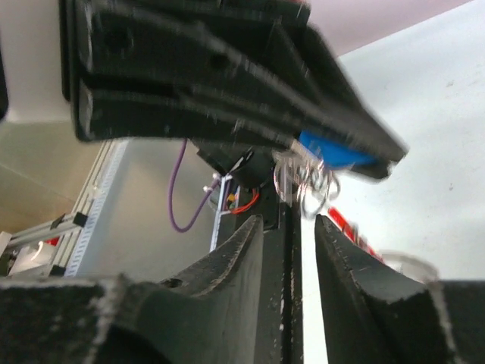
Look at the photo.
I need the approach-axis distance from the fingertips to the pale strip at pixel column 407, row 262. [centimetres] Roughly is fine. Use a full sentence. The axial distance from the jaws to the pale strip at pixel column 407, row 262 is 8 cm.
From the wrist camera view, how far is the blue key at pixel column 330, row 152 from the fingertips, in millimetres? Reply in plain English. Straight-line range from the fingertips to the blue key at pixel column 330, row 152: 40 mm.
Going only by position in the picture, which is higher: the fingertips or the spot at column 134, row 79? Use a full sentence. The spot at column 134, row 79 is higher in the picture.
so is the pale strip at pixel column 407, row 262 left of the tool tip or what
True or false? False
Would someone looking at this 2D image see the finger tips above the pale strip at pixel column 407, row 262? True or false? True.
